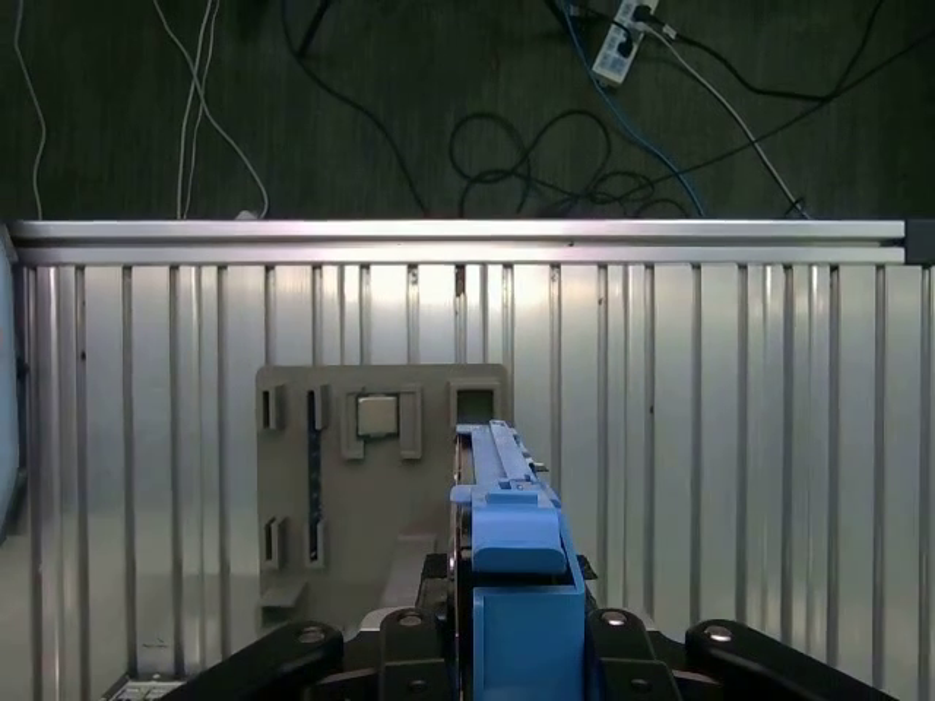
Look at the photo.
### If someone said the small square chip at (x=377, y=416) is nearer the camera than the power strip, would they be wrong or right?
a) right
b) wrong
a)

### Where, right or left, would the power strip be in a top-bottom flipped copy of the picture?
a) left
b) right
b)

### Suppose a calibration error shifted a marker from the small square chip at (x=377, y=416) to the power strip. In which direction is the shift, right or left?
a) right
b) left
a)

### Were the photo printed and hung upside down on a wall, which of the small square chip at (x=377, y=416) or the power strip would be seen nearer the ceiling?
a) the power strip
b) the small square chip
b)

